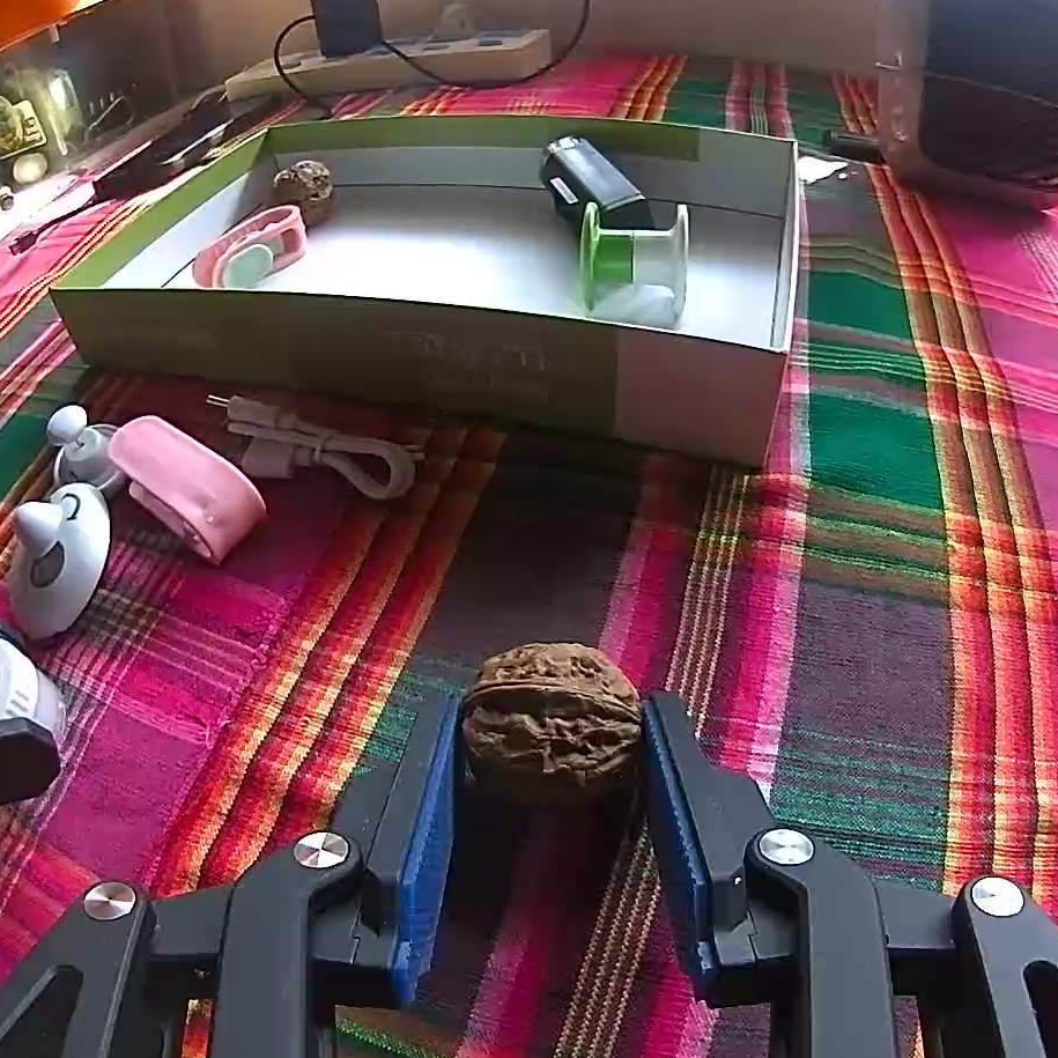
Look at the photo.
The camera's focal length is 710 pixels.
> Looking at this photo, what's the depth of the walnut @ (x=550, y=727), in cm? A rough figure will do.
11 cm
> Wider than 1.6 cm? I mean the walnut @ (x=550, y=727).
yes
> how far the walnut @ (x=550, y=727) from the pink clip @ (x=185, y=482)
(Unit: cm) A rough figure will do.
10 cm
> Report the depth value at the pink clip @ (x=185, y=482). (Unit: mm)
149 mm
